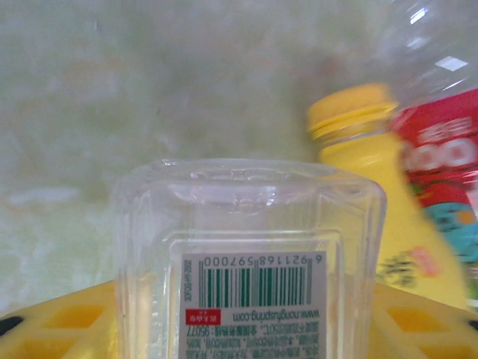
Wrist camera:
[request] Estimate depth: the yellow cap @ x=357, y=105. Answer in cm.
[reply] 14.1 centimeters.
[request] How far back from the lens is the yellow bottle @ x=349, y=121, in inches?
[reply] 5.7 inches.
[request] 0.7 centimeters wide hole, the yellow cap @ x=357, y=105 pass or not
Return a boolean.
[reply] False
